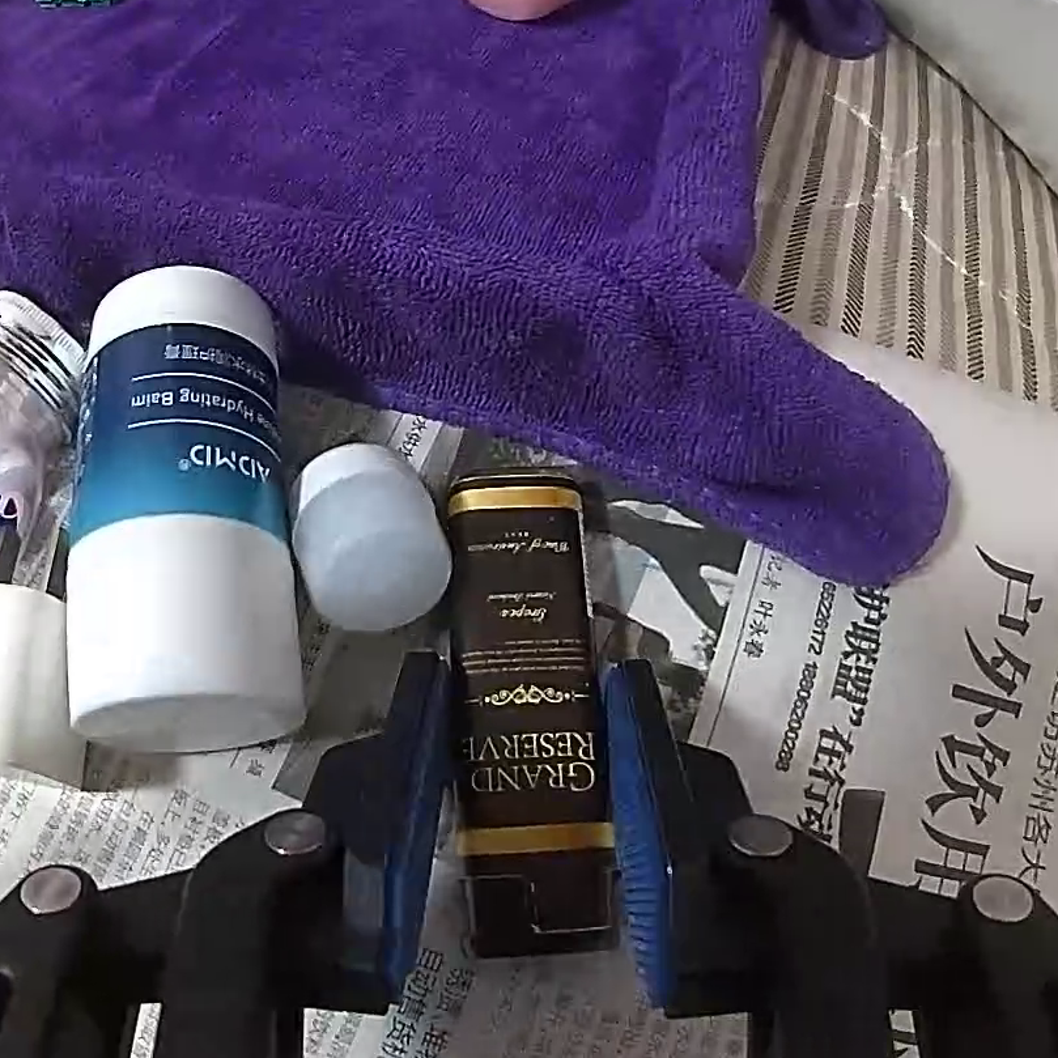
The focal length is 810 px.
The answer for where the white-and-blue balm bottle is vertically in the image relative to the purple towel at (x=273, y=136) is down.
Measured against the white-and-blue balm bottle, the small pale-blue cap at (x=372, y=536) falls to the right in the image.
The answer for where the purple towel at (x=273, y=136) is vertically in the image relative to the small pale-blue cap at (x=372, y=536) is up.
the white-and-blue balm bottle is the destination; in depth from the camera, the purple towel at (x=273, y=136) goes closer
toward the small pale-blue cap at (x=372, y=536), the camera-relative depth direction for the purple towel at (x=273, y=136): closer
